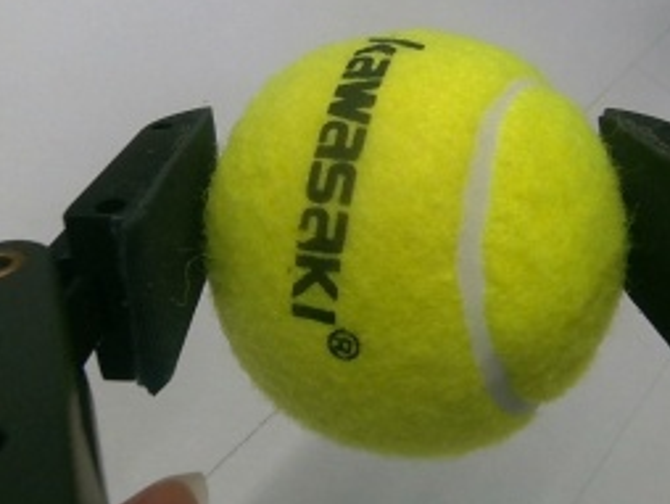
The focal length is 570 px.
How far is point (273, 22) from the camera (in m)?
0.29
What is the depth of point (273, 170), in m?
0.08
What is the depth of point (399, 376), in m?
0.08
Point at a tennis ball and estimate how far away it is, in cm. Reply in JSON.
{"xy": [418, 220], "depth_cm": 7.6}
